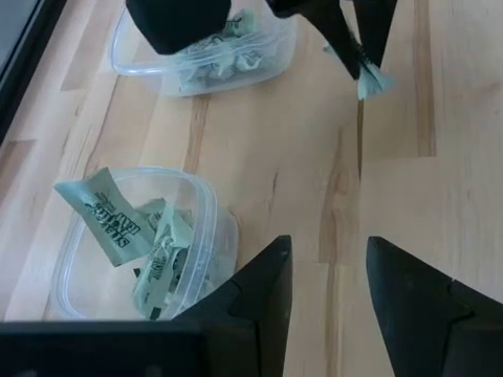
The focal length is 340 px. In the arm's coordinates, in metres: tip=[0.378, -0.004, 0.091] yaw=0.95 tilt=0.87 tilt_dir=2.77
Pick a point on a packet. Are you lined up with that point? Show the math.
Packet: pixel (118, 225)
Where the gripper would land if lowered vertically: (362, 296)
Offset right in the picture ~ -0.121 m
Offset up in the picture ~ 0.034 m
Picture right, in the arm's axes = (cos(yaw), sin(yaw)) = (cos(0.95), sin(0.95)) = (0.582, 0.813)
Picture up, in the arm's axes = (-sin(yaw), cos(yaw)) = (-0.813, 0.582)
Move = offset right * picture right + offset up * picture up = -0.121 * (0.582, 0.813) + 0.034 * (-0.813, 0.582) = (-0.098, -0.079) m
Target = tip + move = (0.378, -0.004) + (-0.098, -0.079) = (0.280, -0.083) m
Length of the move = sqrt((-0.098)**2 + (-0.079)**2) = 0.126 m
Lined up (within 0.02 m)? 0.126 >= 0.02, so no
